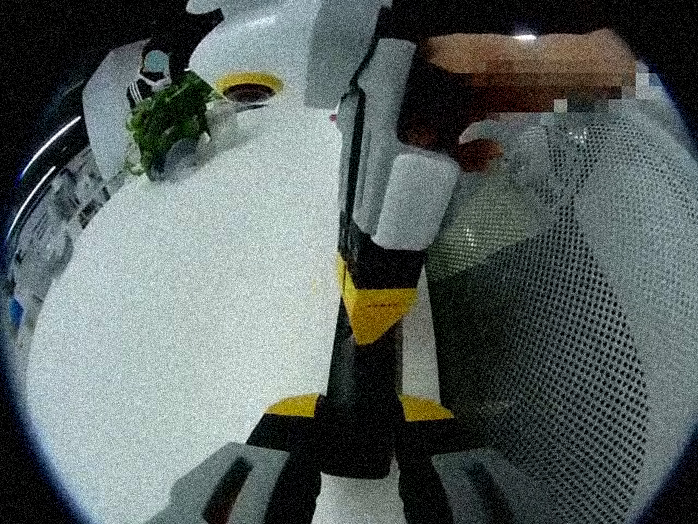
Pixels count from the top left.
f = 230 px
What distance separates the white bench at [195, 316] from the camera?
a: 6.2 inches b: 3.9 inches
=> a
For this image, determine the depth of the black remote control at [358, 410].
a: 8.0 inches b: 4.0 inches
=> b
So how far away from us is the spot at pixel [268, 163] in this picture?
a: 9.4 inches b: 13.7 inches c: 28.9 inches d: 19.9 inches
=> b
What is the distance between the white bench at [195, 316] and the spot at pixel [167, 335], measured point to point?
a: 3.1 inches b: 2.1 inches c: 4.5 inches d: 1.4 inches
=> d
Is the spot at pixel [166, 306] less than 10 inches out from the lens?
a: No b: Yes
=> b
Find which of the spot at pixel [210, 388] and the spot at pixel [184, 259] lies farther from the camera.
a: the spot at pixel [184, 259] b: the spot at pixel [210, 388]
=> a
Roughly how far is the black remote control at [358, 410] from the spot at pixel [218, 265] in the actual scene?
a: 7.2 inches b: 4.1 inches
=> a
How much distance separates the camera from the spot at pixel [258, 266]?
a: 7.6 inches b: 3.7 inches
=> a
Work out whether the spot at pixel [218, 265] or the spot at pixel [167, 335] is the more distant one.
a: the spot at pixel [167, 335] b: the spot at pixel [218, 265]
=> b
